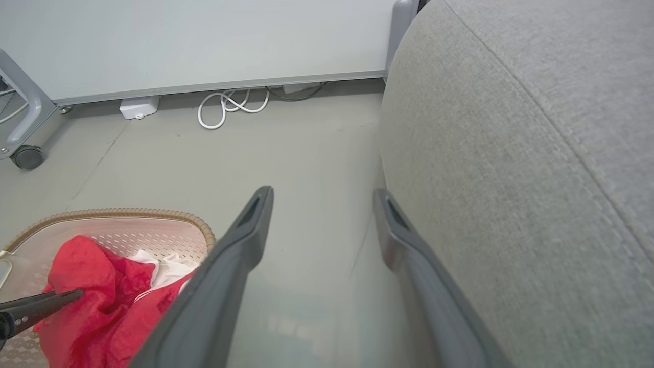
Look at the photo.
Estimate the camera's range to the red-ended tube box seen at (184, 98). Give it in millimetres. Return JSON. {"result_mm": null}
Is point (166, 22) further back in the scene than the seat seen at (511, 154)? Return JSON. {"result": true}
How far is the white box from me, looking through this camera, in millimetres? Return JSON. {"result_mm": 691}
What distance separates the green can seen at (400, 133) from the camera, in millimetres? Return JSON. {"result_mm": null}
